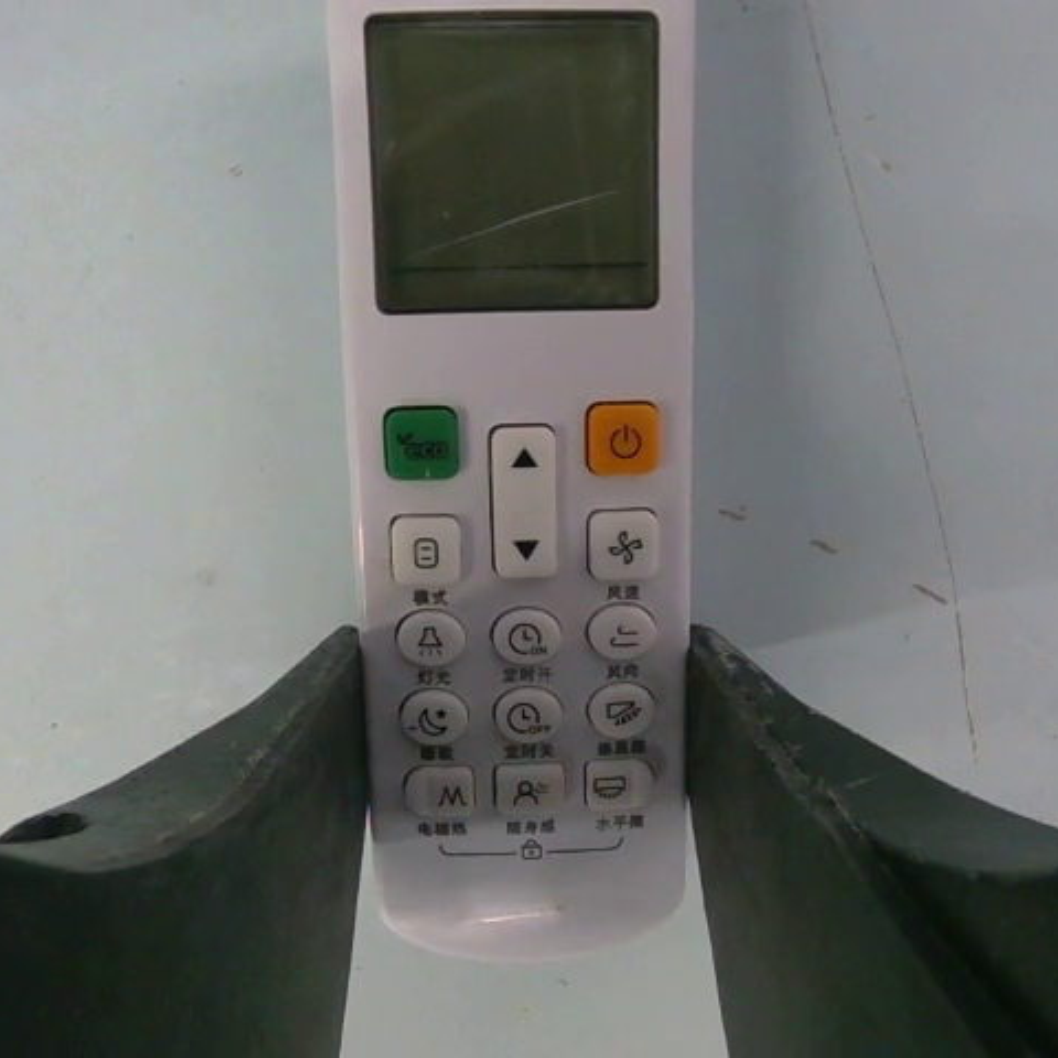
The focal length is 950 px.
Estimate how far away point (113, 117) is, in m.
0.135
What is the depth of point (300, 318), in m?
0.141
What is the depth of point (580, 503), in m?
0.124
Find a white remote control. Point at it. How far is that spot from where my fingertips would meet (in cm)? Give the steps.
Where the fingertips would meet: at (529, 642), depth ≈ 14.9 cm
White remote control: at (514, 100), depth ≈ 11.5 cm
Ahead = object depth − fingertip depth = 11.5 − 14.9 = -3.4 cm
Right of the fingertips ≈ -0.2 cm
Down from the fingertips ≈ -7.0 cm
Total distance = √(ahead² + right² + down²) = √((-3.4)² + (-0.2)² + (-7.0)²) = 7.8 cm
